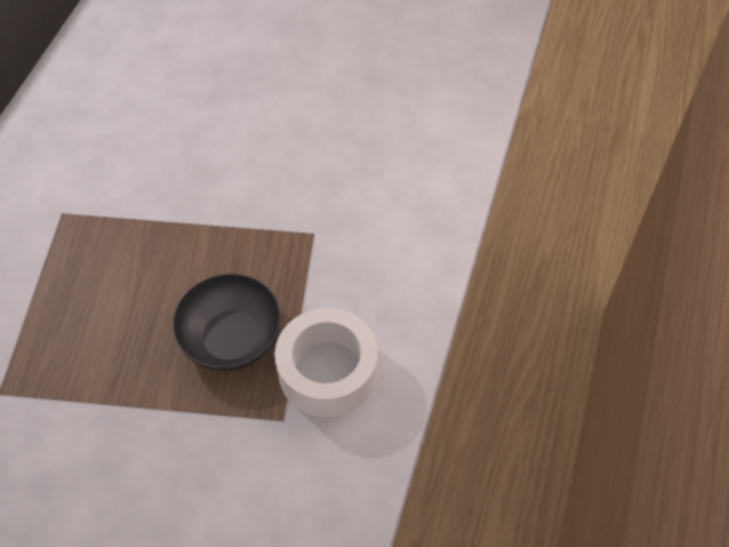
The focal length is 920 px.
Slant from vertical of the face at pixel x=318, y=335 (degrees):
0
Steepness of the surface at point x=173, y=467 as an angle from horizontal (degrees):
0
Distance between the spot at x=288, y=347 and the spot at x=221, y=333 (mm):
105
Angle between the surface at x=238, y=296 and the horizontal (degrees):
38
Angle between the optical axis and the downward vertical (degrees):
33
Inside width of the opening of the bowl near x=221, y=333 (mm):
120
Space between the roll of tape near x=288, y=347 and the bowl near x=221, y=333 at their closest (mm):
7
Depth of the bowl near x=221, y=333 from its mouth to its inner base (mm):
37
